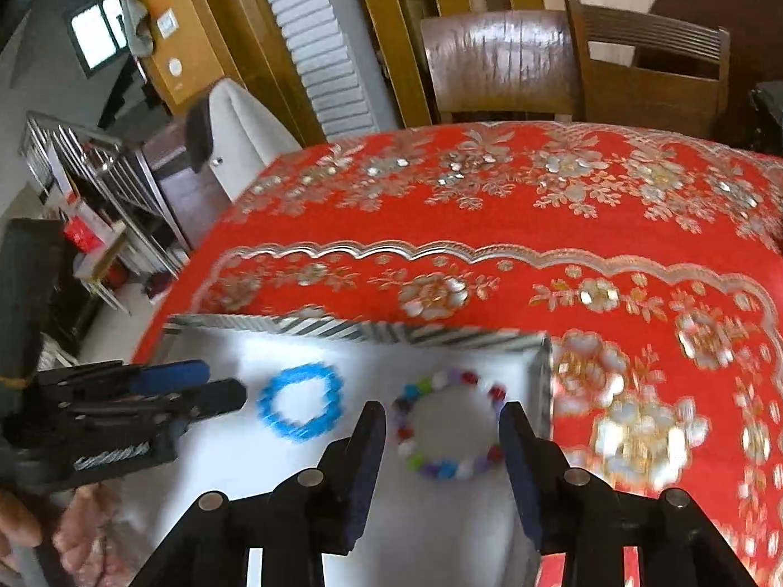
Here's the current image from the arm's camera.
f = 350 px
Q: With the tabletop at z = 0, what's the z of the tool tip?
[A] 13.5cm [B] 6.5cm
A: [B]
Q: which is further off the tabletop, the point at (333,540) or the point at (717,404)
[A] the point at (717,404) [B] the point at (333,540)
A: [B]
